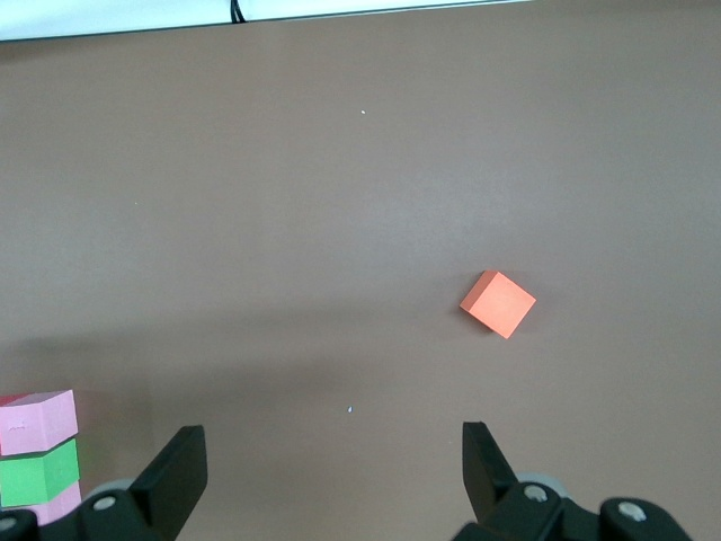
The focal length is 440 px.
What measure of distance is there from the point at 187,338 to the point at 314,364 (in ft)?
0.595

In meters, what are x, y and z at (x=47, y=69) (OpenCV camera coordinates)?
(-0.437, -0.281, 0.599)

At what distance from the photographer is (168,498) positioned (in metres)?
0.120

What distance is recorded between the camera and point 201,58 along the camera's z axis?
59.2 centimetres

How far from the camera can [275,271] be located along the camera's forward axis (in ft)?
1.968

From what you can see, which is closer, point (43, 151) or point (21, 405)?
point (21, 405)

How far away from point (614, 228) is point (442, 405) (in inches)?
13.21

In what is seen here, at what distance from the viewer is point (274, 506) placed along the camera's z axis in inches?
24.06

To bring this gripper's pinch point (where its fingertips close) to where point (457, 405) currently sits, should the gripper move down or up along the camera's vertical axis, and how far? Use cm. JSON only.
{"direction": "down", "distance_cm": 12.3}

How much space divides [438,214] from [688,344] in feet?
1.261

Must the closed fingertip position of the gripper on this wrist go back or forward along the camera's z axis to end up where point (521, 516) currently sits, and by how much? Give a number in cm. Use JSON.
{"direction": "back", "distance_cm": 6.8}

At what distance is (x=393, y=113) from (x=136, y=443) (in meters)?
0.584

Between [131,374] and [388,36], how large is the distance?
0.586 meters

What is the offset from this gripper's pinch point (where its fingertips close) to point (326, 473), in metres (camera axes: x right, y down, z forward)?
(-0.041, 0.222, 0.444)

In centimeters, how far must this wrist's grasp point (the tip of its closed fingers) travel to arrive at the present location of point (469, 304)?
42.1

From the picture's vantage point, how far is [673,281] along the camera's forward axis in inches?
23.06

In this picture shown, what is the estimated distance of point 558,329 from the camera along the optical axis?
0.593 metres

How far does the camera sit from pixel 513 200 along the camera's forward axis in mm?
588

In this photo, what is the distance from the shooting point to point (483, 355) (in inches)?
23.50

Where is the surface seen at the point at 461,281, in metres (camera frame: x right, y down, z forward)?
(0.133, 0.012, 0.594)

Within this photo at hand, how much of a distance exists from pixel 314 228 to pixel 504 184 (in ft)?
0.863

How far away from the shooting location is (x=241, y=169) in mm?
596

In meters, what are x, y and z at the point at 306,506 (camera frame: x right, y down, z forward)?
(-0.079, 0.330, 0.610)
